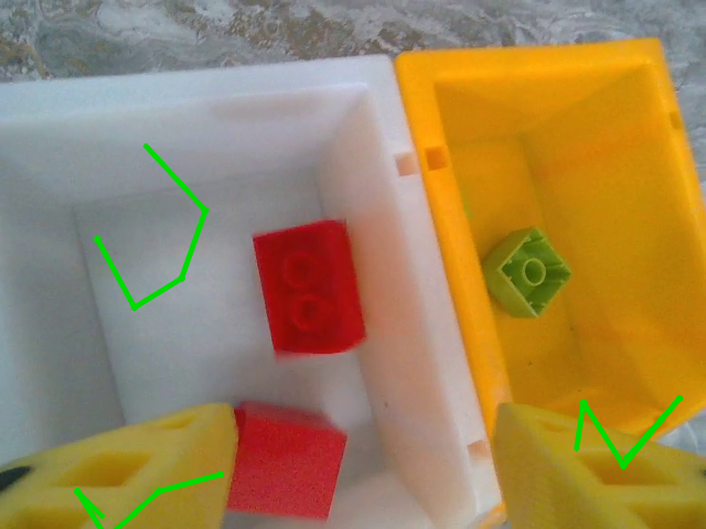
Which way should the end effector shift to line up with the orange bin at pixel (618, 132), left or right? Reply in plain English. Right, no doubt.
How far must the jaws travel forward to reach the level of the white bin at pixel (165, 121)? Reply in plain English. Roughly 5.5 cm.
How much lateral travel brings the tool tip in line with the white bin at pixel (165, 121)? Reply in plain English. From here, 5.5 cm left.
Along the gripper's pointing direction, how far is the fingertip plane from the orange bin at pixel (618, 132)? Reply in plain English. 12.5 cm.
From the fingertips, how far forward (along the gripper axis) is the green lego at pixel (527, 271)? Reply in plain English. Looks like 12.1 cm.
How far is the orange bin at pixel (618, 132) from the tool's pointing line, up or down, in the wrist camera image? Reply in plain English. Shift 4.3 cm up to line up.
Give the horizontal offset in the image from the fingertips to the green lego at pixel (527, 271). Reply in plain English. My estimate is 8.0 cm right.
